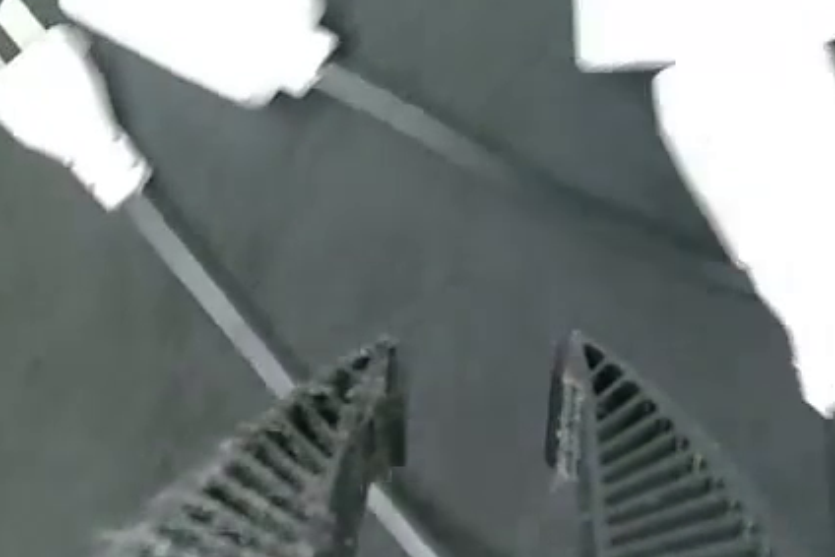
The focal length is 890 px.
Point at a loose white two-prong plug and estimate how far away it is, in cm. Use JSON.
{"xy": [56, 107], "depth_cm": 20.9}
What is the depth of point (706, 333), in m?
0.20
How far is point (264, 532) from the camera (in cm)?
9.3
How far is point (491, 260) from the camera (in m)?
0.21
